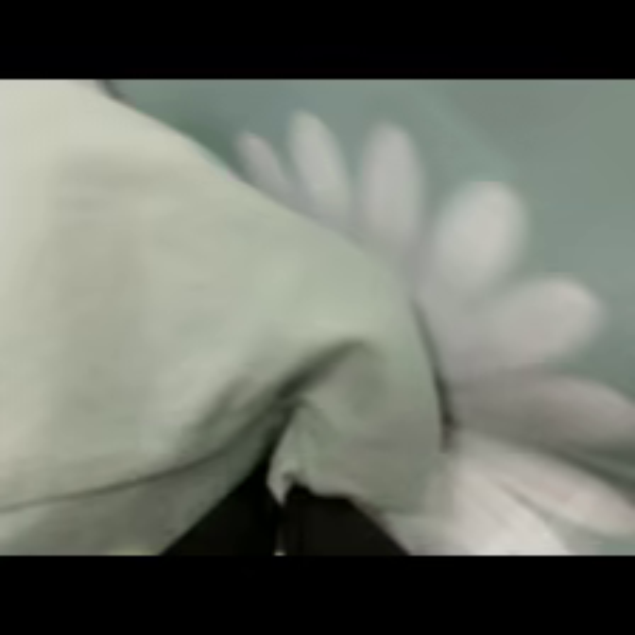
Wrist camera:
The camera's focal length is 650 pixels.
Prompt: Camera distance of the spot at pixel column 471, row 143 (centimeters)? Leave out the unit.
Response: 11.3

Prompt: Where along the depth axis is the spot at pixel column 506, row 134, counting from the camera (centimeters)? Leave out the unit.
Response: 10.8

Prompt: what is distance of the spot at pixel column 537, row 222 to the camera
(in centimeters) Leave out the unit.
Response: 11.1

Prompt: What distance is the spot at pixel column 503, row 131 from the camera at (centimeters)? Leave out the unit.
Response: 10.8

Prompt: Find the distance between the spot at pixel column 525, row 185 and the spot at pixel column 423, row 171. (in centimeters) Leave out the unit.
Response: 2.1

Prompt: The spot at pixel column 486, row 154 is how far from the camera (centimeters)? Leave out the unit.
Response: 11.2

